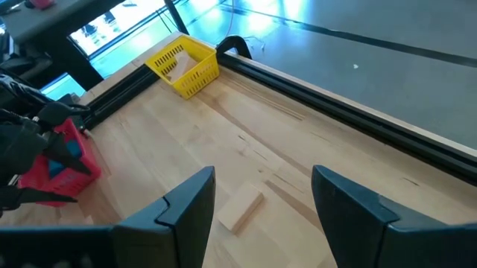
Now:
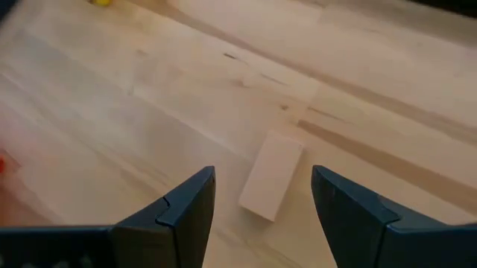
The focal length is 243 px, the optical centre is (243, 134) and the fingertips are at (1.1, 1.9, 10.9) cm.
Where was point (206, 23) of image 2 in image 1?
[235, 118]
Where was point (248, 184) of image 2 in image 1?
[224, 206]
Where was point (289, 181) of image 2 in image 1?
[247, 209]
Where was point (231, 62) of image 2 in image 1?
[240, 141]
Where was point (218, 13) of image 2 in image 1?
[243, 114]
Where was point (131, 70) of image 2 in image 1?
[187, 135]
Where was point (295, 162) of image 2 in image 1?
[253, 199]
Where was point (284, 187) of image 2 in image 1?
[242, 211]
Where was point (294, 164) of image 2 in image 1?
[252, 201]
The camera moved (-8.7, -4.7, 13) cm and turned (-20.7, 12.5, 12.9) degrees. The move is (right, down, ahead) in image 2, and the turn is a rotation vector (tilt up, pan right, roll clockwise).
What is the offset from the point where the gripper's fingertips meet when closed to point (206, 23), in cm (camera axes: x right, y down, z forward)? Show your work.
Same point in image 1: (235, 118)
Lens distortion: small
With the camera's turn undone = (235, 118) rotated by (20.7, -12.5, -12.9) degrees = (162, 31)
Parallax in x = 162 − 206 = -44 px
Pixels from centre = 162 − 243 = -81 px
Depth = (focal length × move right − pixels from centre × move ahead) ÷ parallax = (243 × (-8.7) − (-81) × 13) ÷ (-44) = (-2114.1 − (-1053)) ÷ (-44) = -1061.1 ÷ (-44) = 24.1 cm
Right of the camera = (x − centre x) × depth ÷ focal length = (206 − 243) × 24.1 ÷ 243 = -3.7 cm
Down from the camera = (y − centre y) × depth ÷ focal length = (23 − 134) × 24.1 ÷ 243 = -11.0 cm
Offset = (right, down, depth) − fingertips = (-3.7, -11.0, 24.1) − (1.1, 1.9, 10.9) = (-4.8, -12.9, 13.2) cm
Between the fingers? no
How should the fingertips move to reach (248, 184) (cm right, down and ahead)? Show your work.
Same point in image 1: (224, 206)
Lens distortion: small
With the camera's turn undone = (224, 206) rotated by (20.7, -12.5, -12.9) degrees = (178, 126)
Parallax in x = 178 − 248 = -70 px
Pixels from centre = 178 − 243 = -65 px
Depth = (focal length × move right − pixels from centre × move ahead) ÷ parallax = (243 × (-8.7) − (-65) × 13) ÷ (-70) = (-2114.1 − (-845)) ÷ (-70) = -1269.1 ÷ (-70) = 18.1 cm
Right of the camera = (x − centre x) × depth ÷ focal length = (248 − 243) × 18.1 ÷ 243 = 0.4 cm
Down from the camera = (y − centre y) × depth ÷ focal length = (184 − 134) × 18.1 ÷ 243 = 3.7 cm
Offset = (right, down, depth) − fingertips = (0.4, 3.7, 18.1) − (1.1, 1.9, 10.9) = (-0.7, 1.8, 7.2) cm
Between the fingers? no
